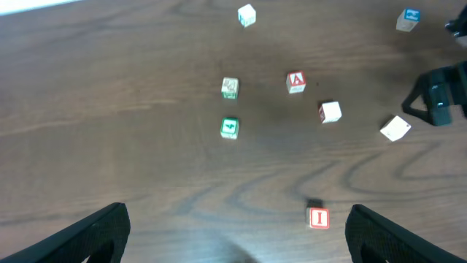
If someone pokes the right side of the block at (396, 128) from the camera's perspective, does it slide farther or closer with respect to the red-marked cube at (317, 214)?
Answer: closer
If this shot were displayed unmirrored, unlike a selfie preview, is the red-marked cube at (317, 214) on the left or right of the block at (396, 128)?
Answer: left
